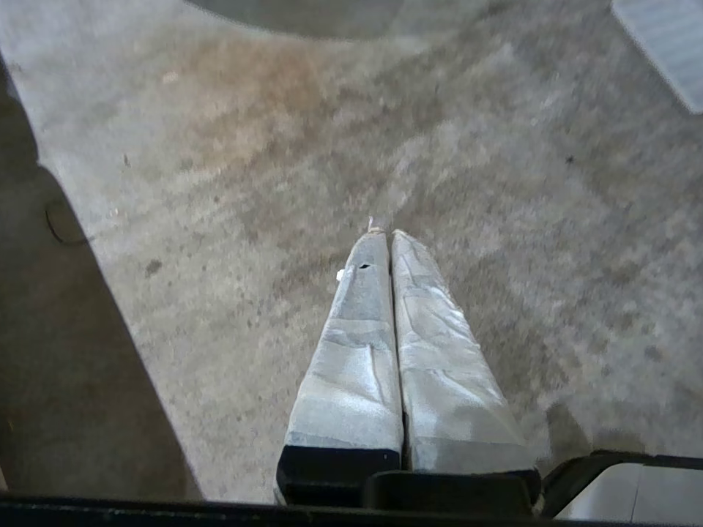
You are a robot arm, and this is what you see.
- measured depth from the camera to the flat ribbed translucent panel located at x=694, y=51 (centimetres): 86.8
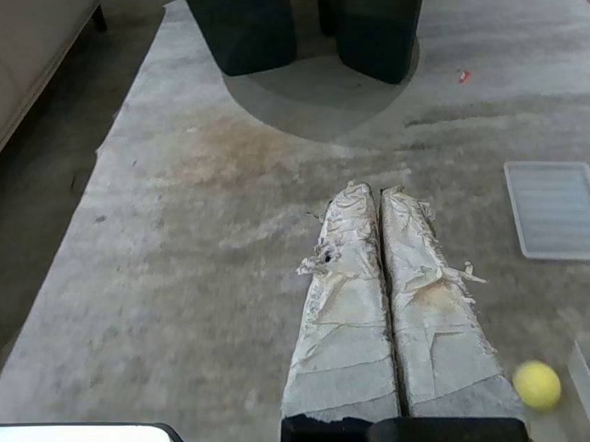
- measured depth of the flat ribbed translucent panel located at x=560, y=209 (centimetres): 89.8
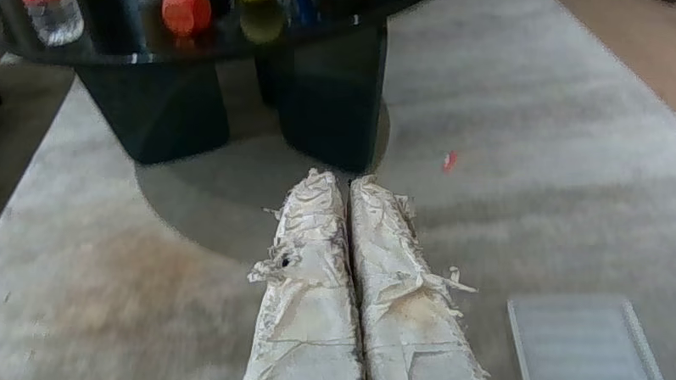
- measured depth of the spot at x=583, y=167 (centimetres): 115.4
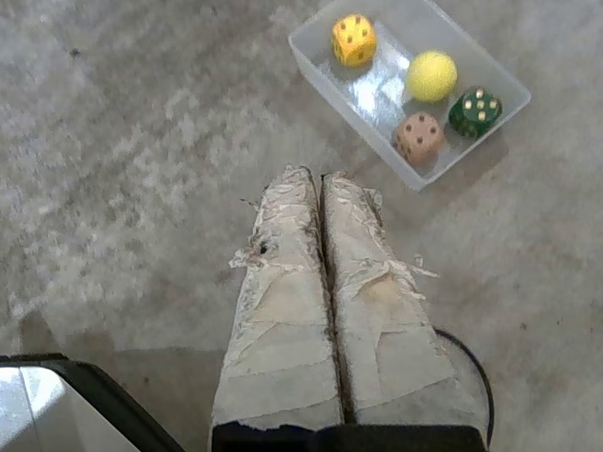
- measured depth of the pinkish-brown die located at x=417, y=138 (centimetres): 64.0
